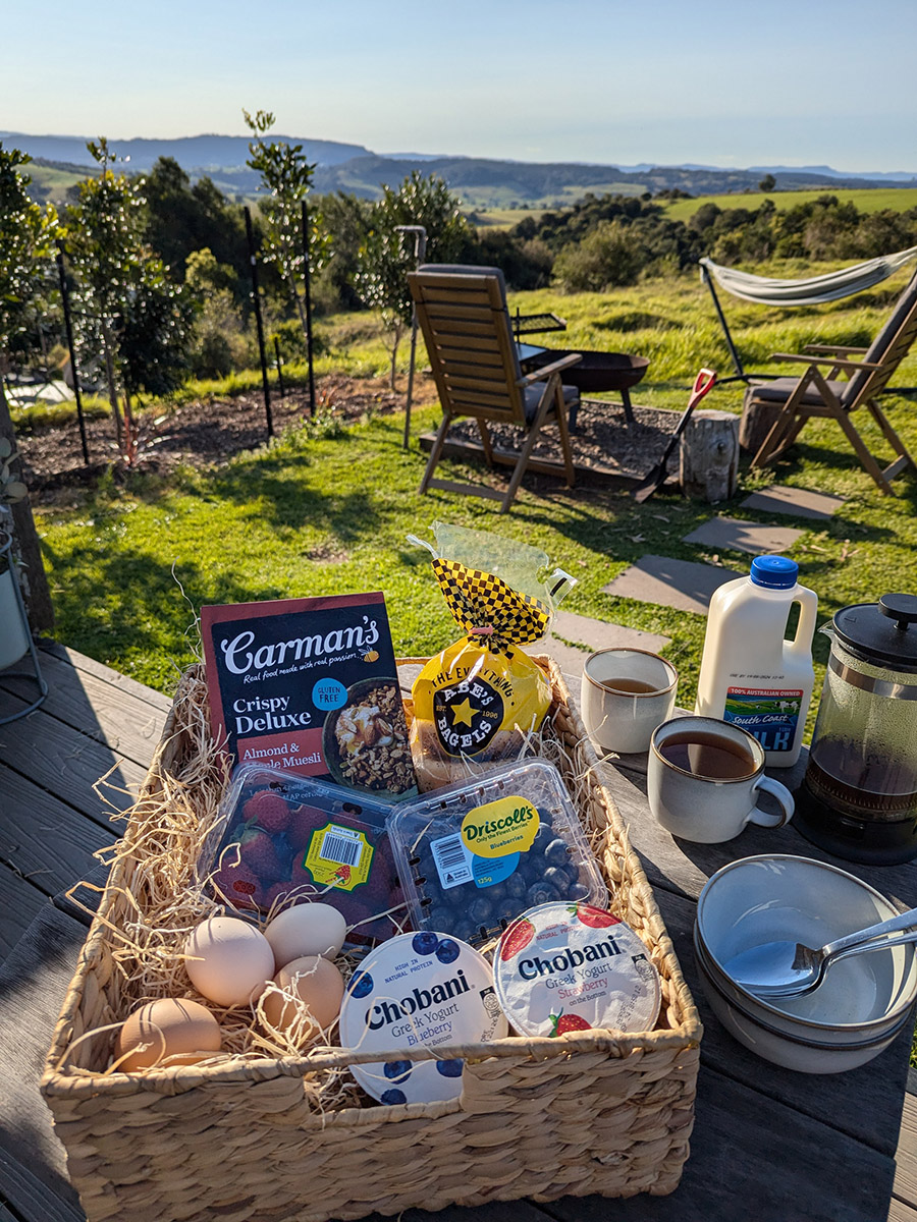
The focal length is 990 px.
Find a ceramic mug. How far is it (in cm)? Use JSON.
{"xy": [709, 781], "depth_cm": 79.0}
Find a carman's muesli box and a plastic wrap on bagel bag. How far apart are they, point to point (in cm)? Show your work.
Carman's muesli box: at (311, 690), depth ≈ 85.3 cm
Plastic wrap on bagel bag: at (487, 656), depth ≈ 86.5 cm
Difference across the image ≈ 15.5 cm
Depth difference = 86.5 - 85.3 = 1.2 cm
Straight-line distance = √(difference across the image² + depth difference²) = √(15.5² + 1.2²) = 15.5 cm
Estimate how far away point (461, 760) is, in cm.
85.5
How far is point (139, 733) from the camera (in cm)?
112.7
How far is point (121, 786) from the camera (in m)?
1.055
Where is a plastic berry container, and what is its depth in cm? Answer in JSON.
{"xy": [491, 850], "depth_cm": 73.1}
